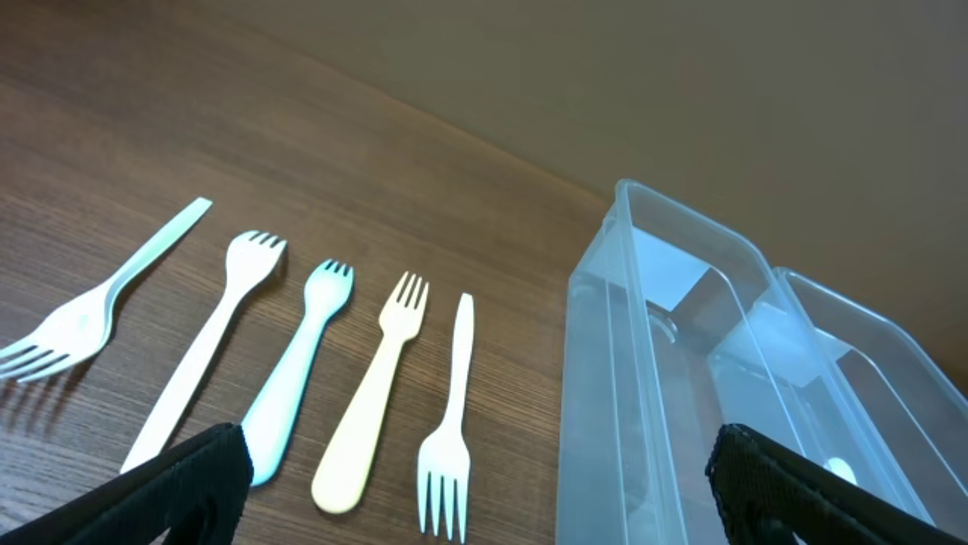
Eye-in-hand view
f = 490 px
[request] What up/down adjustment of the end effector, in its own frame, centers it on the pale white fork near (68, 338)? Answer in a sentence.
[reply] For the arm to point straight at the pale white fork near (68, 338), its up/down shift in the end effector's frame is 48 mm down.
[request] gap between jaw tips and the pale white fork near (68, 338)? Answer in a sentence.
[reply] The pale white fork near (68, 338) lies roughly 219 mm from the fingertips.
